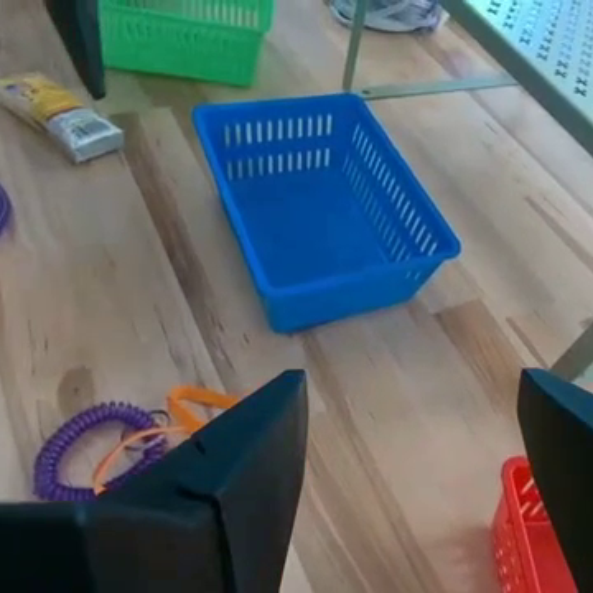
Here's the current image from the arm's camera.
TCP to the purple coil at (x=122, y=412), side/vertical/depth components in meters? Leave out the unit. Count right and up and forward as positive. [-0.130, -0.084, +0.120]
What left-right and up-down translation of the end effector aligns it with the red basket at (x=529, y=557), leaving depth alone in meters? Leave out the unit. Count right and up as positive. [+0.048, -0.107]
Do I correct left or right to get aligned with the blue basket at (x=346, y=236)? left
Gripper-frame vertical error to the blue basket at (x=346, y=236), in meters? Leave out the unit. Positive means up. -0.033
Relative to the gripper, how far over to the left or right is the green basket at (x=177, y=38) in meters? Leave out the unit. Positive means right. -0.165
